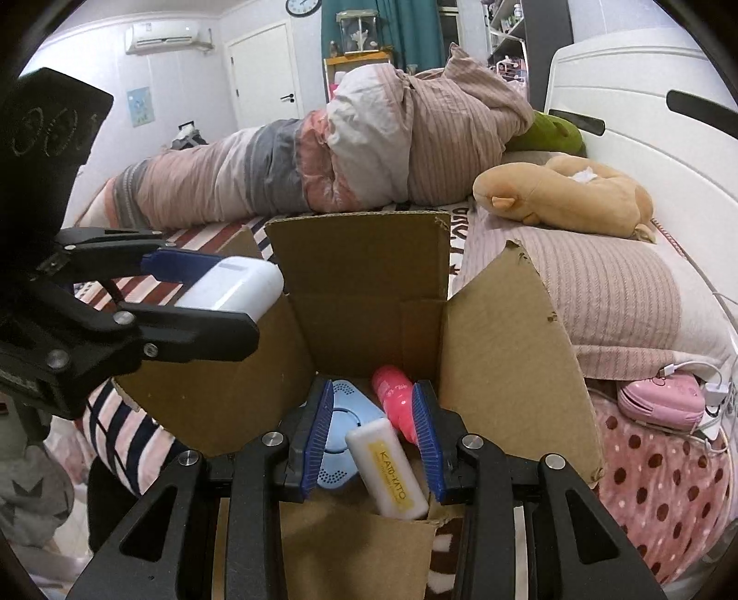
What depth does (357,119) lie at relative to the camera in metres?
0.462

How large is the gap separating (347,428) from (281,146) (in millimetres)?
623

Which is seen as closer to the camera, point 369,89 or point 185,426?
point 185,426

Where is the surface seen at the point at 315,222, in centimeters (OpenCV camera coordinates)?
(-3.6, -6.3, 18.3)

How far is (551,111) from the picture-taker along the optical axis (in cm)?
80.7

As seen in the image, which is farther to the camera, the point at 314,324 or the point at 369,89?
the point at 369,89

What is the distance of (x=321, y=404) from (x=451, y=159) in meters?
0.562

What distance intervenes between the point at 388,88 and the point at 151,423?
67.3cm

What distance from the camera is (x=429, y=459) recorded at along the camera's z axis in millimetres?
80

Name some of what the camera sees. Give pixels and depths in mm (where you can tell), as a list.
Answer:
- tan plush toy [568,194]: 304 mm
- rolled quilt [323,152]: 560 mm
- yellow label [388,466]
- pink bottle [394,397]: 213 mm
- open cardboard box [502,342]: 130 mm

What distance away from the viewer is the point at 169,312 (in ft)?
0.252

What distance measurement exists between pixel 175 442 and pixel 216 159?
67.2cm

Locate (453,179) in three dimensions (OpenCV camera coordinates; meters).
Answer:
(0.183, -0.294, 0.547)

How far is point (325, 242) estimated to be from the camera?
19.2 cm

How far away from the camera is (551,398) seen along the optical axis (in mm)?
89

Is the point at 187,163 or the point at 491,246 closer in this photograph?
the point at 491,246

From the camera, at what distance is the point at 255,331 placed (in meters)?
0.097

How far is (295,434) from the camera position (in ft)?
0.268
